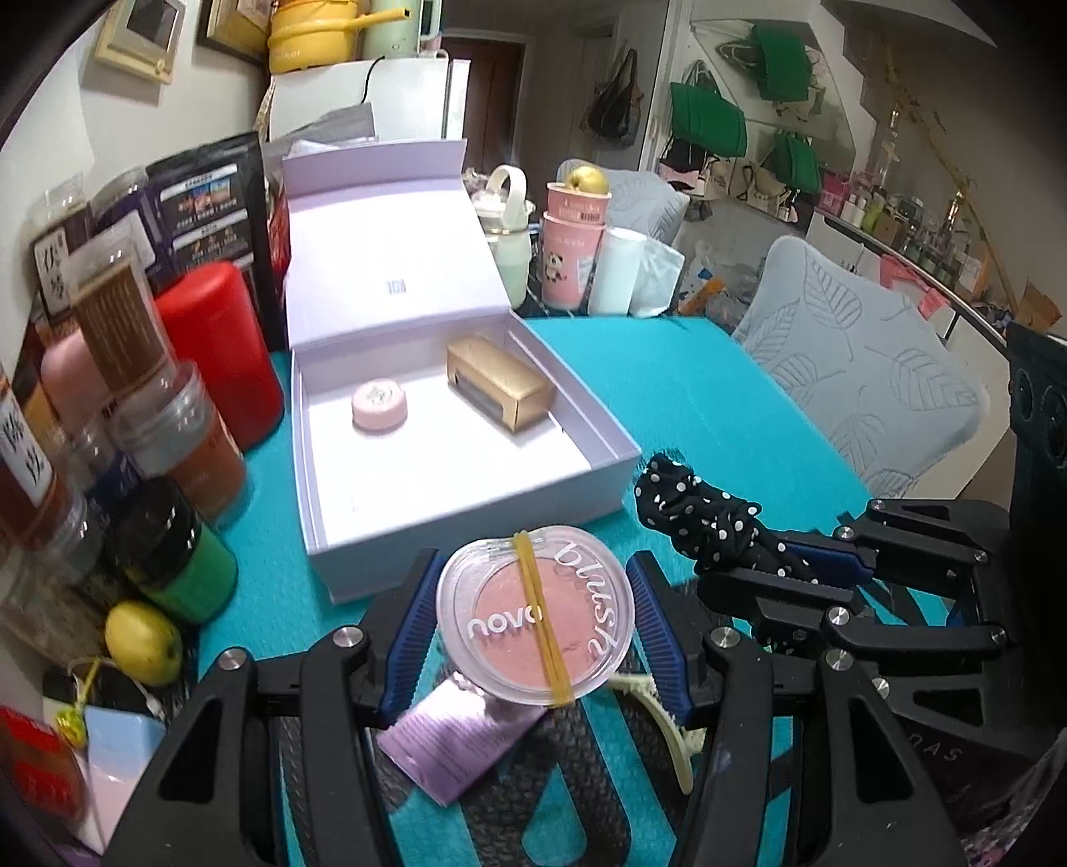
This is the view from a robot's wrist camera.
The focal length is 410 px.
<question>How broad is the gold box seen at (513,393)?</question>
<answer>55 millimeters</answer>
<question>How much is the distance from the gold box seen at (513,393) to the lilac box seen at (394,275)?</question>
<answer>180 millimeters</answer>
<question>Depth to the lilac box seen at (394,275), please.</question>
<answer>365 millimeters</answer>
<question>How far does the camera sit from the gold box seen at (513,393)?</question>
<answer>329 millimeters</answer>
